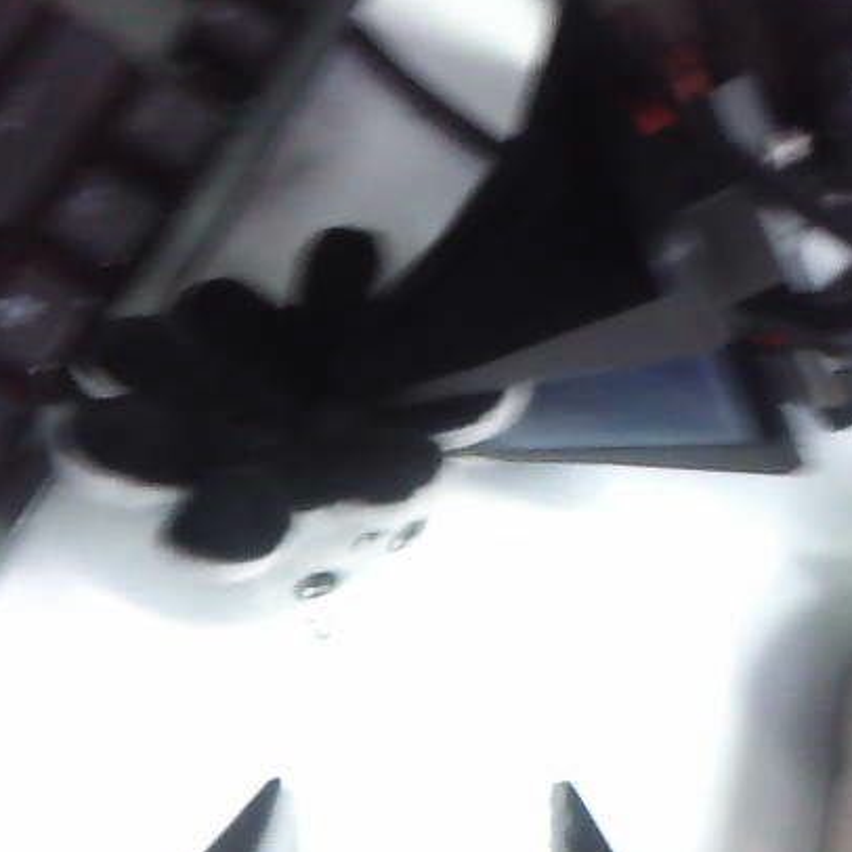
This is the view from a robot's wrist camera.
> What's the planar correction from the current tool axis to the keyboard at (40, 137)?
7.9 cm left, then 3.8 cm up
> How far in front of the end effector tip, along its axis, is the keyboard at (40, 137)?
~11.4 cm
